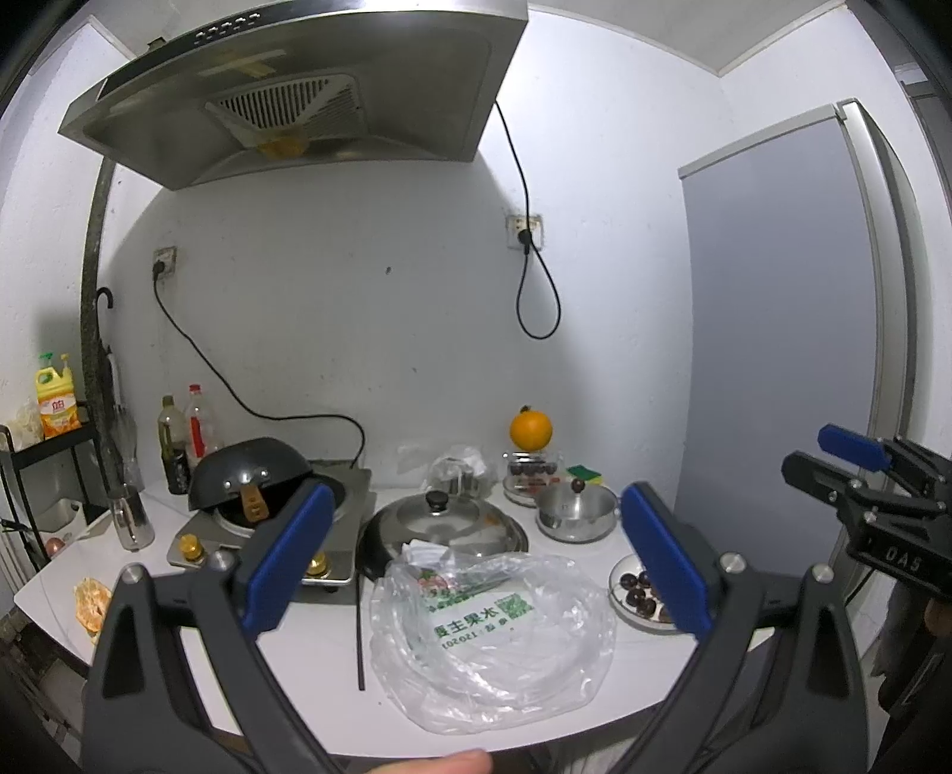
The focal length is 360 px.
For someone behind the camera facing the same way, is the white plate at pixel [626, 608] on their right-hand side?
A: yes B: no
A
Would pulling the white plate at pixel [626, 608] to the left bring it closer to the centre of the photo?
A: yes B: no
A
